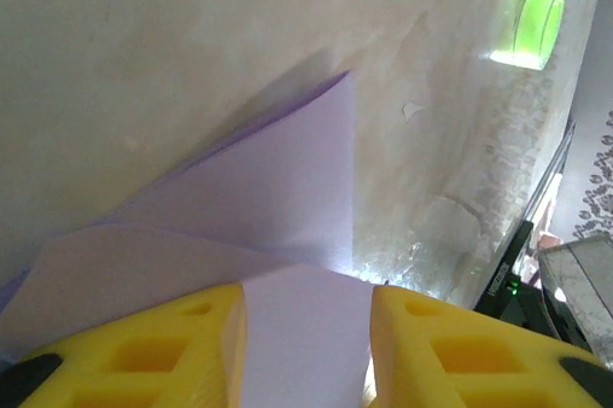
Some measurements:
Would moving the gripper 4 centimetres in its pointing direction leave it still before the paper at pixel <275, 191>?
no
